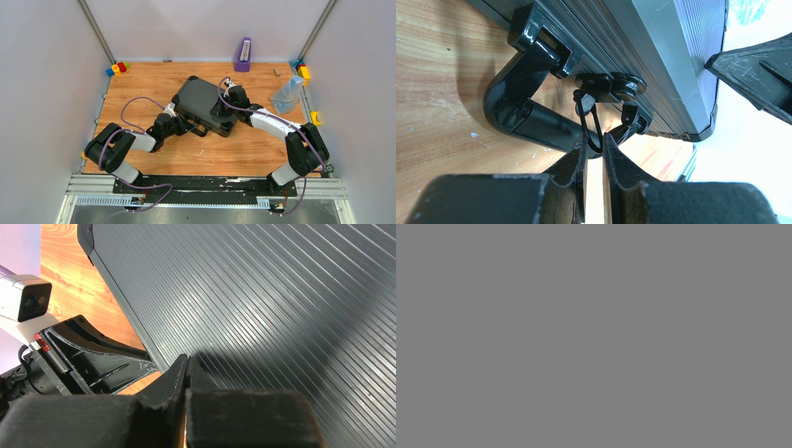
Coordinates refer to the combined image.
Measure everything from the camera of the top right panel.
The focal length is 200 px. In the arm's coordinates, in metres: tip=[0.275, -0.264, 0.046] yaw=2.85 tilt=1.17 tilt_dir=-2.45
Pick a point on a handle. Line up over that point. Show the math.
Handle: at (512, 112)
Going straight down, the gripper lands at: (559, 133)
Error right in the image ≈ -0.057 m
Error up in the image ≈ 0.018 m
Image right, in the arm's axes = (cos(yaw), sin(yaw)) = (cos(2.85), sin(2.85)) = (-0.958, 0.287)
Image up, in the arm's axes = (-sin(yaw), cos(yaw)) = (-0.287, -0.958)
Move = error right * image right + error up * image up = -0.057 * (-0.958, 0.287) + 0.018 * (-0.287, -0.958) = (0.049, -0.034) m
Goal = tip + move = (0.275, -0.264) + (0.049, -0.034) = (0.324, -0.298) m
Length of the move = sqrt(0.049^2 + (-0.034)^2) = 0.060 m
Already lined up (within 0.02 m)? 0.060 >= 0.02, so no
